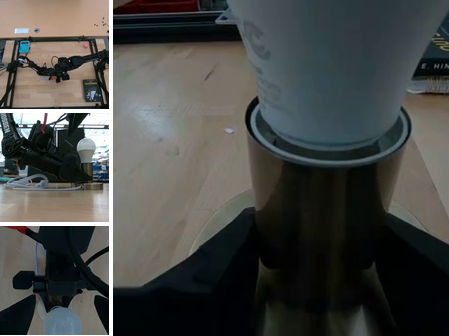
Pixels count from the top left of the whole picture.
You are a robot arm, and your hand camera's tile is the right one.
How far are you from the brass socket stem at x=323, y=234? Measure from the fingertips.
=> 3 cm
